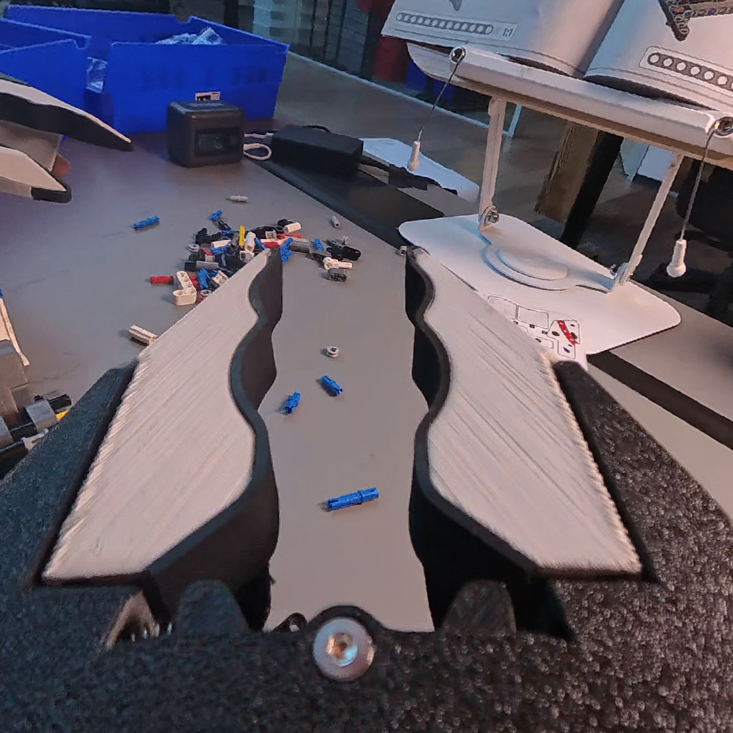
Input: From where the camera sits, does point (351, 557) lie nearer than point (695, 556)?
Output: no
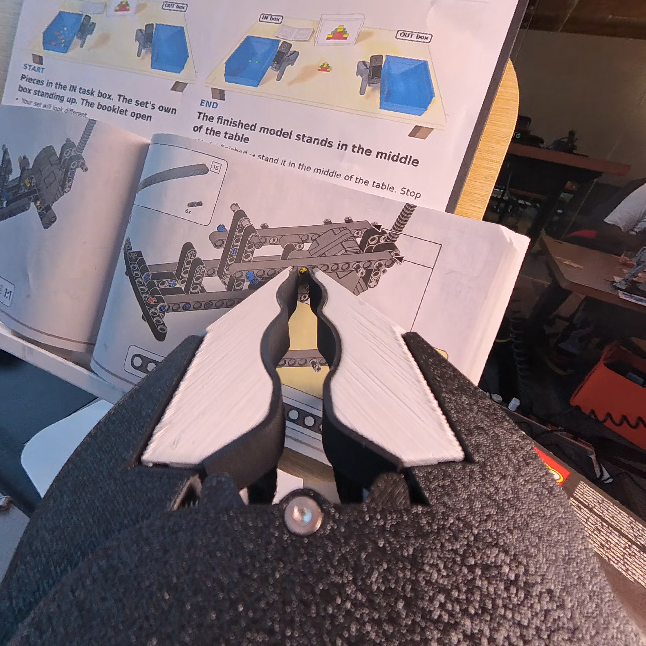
Input: From where the camera sits, does point (142, 108) lie nearer than point (422, 96)?
Output: no
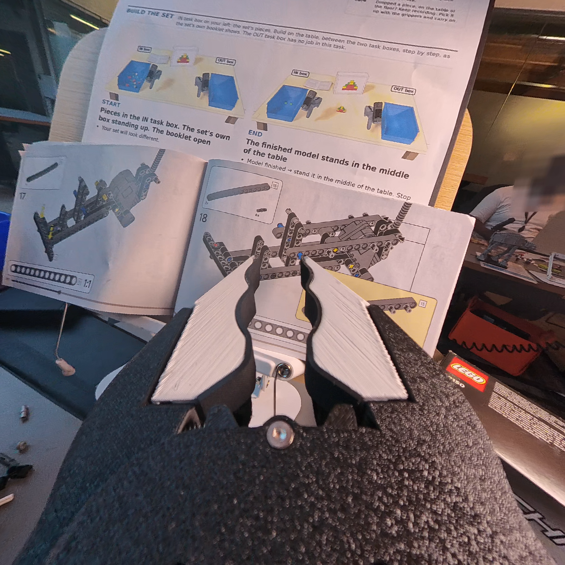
Input: From where the camera sits, does point (57, 314) lie nearer than point (193, 322)?
Output: no
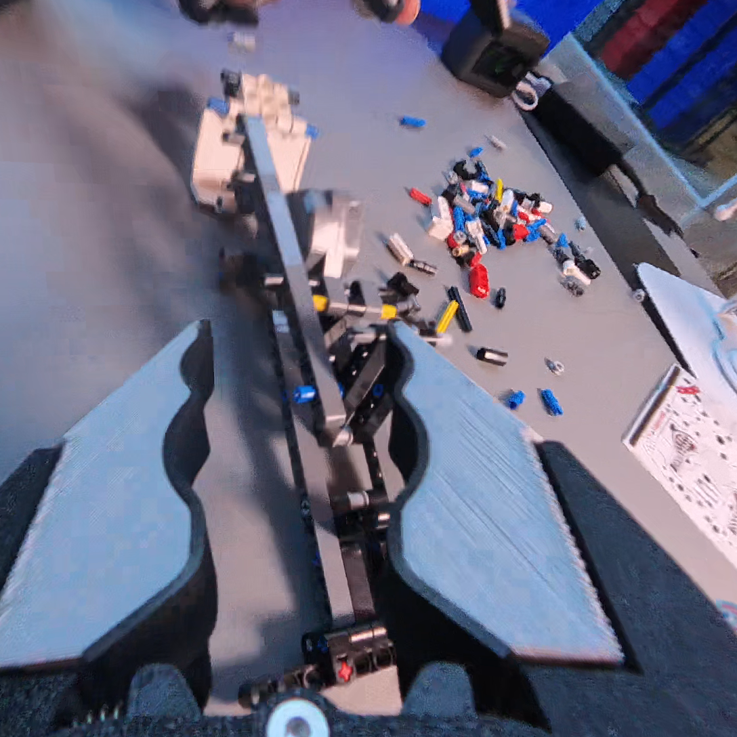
Input: From where the camera sits, does point (624, 406) lie nearer than point (288, 301)?
Output: no
